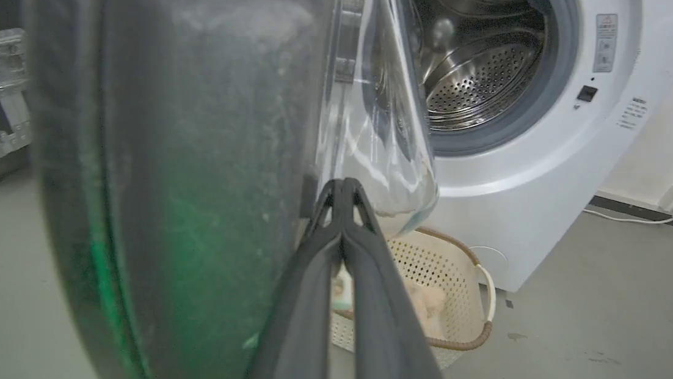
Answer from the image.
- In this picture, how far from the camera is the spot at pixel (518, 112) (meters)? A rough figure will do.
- 0.48 meters
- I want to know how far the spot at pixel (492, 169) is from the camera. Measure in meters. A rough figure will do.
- 0.53 meters
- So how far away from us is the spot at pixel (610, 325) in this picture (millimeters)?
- 666 millimeters
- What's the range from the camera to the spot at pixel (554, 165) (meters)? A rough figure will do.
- 0.48 meters
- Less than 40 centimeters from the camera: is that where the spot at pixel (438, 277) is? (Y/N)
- N
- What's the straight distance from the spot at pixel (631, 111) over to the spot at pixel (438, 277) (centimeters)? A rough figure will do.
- 45 centimeters
